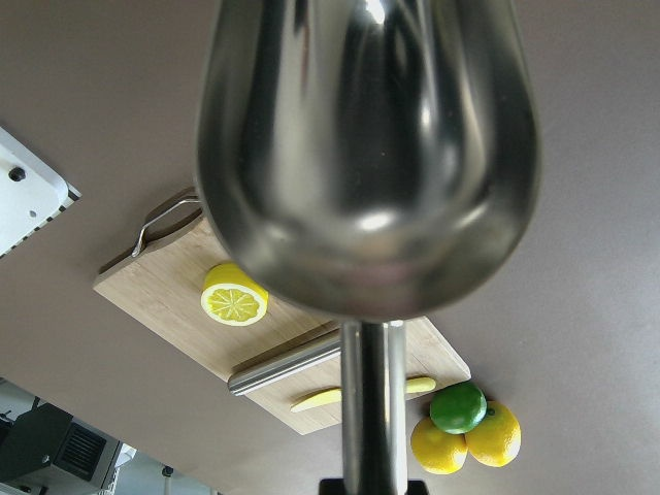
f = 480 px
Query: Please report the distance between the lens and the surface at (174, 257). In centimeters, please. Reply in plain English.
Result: 41.9 centimeters or so.
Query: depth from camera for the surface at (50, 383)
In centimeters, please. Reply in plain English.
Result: Approximately 57.9 centimeters.
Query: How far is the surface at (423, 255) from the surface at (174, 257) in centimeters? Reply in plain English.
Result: Just about 34.3 centimeters.
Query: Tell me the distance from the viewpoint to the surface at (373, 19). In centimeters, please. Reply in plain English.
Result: Somewhere near 11.4 centimeters.
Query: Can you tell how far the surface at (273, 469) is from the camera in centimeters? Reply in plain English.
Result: Close to 70.9 centimeters.
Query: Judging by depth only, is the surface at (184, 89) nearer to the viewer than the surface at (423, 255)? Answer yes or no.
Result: no
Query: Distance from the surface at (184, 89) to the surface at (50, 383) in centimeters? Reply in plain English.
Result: Just about 43.8 centimeters.
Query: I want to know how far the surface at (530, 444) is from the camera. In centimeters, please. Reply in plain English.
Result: 63.8 centimeters.
